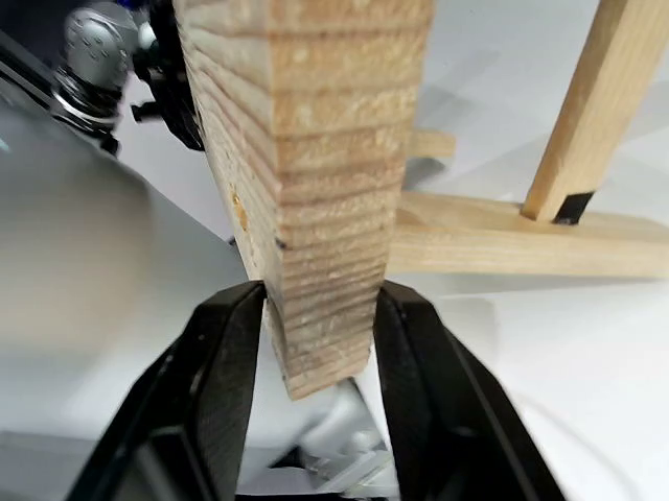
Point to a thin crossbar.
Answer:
(584, 105)

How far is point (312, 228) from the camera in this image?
0.074 meters

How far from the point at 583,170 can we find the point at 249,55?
0.143 m

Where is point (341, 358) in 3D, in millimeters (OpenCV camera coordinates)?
(4, 30, 106)

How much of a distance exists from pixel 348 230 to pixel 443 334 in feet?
0.107

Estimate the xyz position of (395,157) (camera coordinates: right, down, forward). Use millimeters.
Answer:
(15, -26, 73)

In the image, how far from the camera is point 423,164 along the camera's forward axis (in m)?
0.364

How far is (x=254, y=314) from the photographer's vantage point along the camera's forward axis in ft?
0.296

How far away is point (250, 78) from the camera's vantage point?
6.8cm

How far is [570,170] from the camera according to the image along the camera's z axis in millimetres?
134

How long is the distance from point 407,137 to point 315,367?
0.242 ft

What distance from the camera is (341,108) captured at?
0.207 feet

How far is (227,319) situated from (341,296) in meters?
0.032

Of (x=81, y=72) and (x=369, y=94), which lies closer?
(x=369, y=94)

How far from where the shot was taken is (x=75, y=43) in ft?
0.916

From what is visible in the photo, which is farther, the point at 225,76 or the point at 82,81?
the point at 82,81

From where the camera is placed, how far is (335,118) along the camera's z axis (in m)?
0.064

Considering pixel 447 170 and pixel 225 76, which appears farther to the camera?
pixel 447 170
